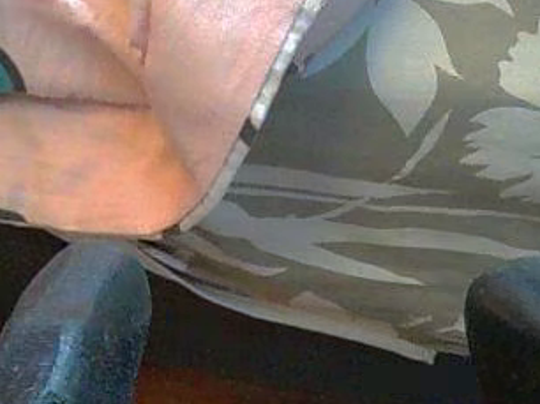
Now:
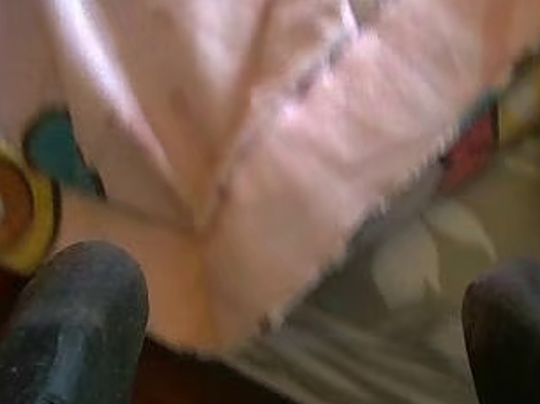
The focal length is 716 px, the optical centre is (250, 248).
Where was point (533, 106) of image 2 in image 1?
out of view
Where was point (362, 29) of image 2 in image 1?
out of view
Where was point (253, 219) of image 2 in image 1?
out of view
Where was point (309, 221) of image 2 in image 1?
out of view
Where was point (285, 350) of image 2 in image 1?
[302, 270]
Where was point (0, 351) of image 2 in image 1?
on the gripper
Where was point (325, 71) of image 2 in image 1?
out of view
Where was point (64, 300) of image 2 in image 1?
on the gripper
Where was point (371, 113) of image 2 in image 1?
out of view
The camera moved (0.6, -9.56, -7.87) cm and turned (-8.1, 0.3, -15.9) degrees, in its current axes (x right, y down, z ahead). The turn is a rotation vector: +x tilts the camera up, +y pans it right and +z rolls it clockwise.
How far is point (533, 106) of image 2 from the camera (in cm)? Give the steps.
Match in image 1: out of view, so can't triangulate
Estimated depth ≈ 28.5 cm
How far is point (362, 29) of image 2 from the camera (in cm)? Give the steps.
Match in image 1: out of view, so can't triangulate
Estimated depth ≈ 28.2 cm
